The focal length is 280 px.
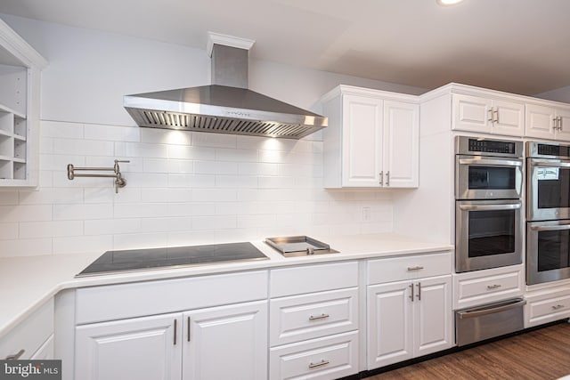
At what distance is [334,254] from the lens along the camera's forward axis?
1813 mm

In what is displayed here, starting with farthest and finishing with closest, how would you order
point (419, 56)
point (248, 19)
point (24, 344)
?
point (419, 56) > point (248, 19) > point (24, 344)

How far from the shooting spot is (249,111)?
1666 mm

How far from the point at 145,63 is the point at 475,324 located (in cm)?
316

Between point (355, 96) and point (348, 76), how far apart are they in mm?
520

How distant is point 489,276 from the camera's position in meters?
2.24

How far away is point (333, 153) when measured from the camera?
2.30 metres

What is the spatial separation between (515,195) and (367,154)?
1295 millimetres

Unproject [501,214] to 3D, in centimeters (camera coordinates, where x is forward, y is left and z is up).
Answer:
(227, -178, -21)

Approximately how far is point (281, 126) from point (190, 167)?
2.47 feet

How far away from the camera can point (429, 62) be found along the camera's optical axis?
234cm

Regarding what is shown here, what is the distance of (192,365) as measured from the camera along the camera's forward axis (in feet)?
4.88

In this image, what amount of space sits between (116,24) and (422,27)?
2.01 m

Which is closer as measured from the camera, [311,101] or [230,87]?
[230,87]

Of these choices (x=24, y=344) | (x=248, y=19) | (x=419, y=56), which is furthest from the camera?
(x=419, y=56)

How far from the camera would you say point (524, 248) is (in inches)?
93.4

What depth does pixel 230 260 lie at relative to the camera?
5.36 ft

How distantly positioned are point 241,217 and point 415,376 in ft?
5.49

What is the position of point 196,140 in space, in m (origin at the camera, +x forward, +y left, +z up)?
(2.07, 0.67, 0.37)

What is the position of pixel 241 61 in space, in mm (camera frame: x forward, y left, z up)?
(1982, 311, 922)

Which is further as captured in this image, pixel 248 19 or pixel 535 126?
pixel 535 126

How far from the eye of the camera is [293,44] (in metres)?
2.04
